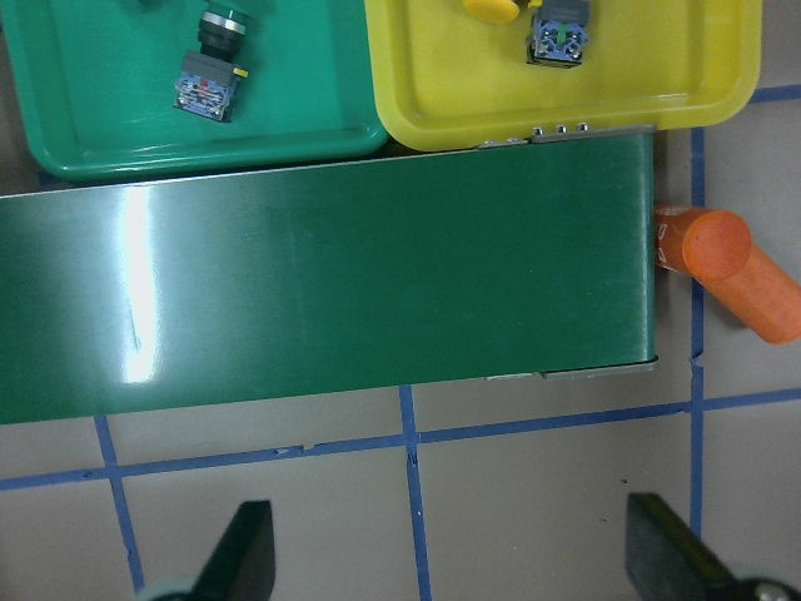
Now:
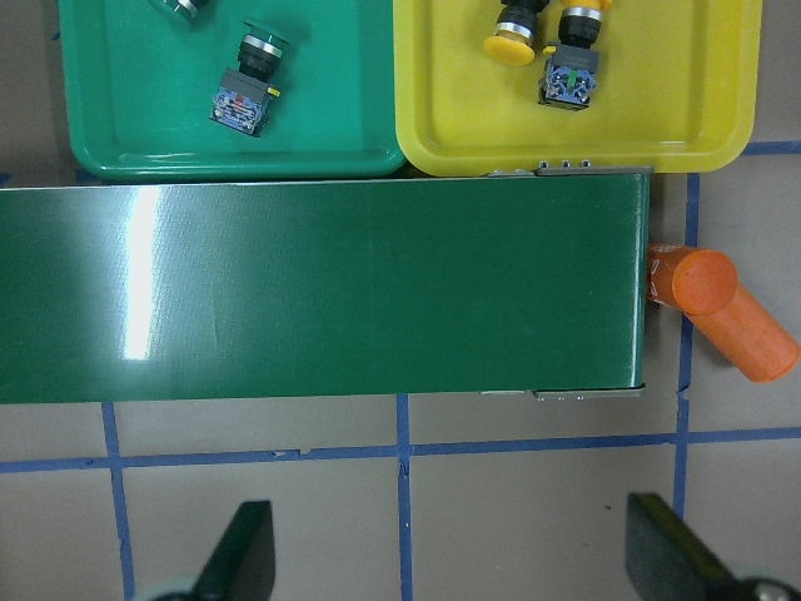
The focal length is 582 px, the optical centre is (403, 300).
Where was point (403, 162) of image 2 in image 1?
[386, 138]
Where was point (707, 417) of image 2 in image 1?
[723, 382]
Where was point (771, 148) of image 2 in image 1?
[779, 94]
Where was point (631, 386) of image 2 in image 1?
[643, 360]
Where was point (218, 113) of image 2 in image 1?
[182, 100]
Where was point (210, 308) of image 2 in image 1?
[193, 312]
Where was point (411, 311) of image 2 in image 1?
[405, 299]
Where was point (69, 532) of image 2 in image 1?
[74, 546]
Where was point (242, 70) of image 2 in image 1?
[203, 51]
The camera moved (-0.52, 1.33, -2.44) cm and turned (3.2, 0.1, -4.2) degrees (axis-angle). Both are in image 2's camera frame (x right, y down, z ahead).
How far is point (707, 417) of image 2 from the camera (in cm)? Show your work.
In image 1: (723, 382)
Lens distortion: small
Without the rotation = (723, 382) rotated by (-3.2, -0.1, 4.2) degrees = (717, 439)
Disparity in y = 439 − 417 = 22 px
Pixels from centre = 439 − 300 = 139 px
Depth = (focal length × move down − pixels from centre × move ahead) ÷ disparity = (582 × 1.33 − 139 × (-2.44)) ÷ 22 = (774.06 − (-339.16)) ÷ 22 = 1113.22 ÷ 22 = 50.6 cm
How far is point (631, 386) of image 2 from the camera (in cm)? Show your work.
In image 1: (643, 360)
Lens distortion: small
Without the rotation = (643, 360) rotated by (-3.2, -0.1, 4.2) degrees = (638, 411)
Disparity in y = 411 − 386 = 25 px
Pixels from centre = 411 − 300 = 111 px
Depth = (focal length × move down − pixels from centre × move ahead) ÷ disparity = (582 × 1.33 − 111 × (-2.44)) ÷ 25 = (774.06 − (-270.84)) ÷ 25 = 1044.9 ÷ 25 = 41.8 cm
